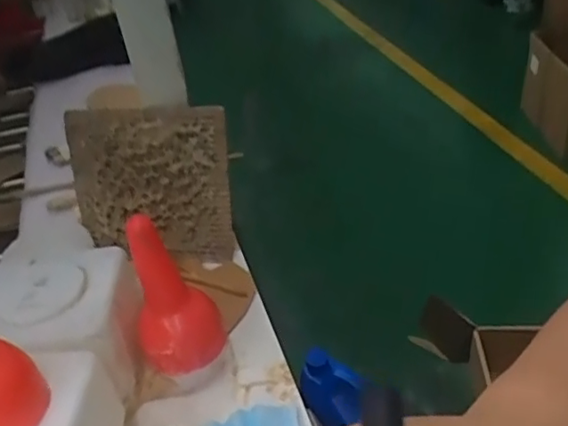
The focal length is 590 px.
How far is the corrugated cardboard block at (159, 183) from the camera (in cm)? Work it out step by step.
Edge pixels: (74, 185), (229, 185)
Physical span ~ 16.4 cm
Apparent span = 229 - 74 = 155 px
Distance = focal length * physical span / apparent span = 590 * 16.4 / 155 = 62.4 cm
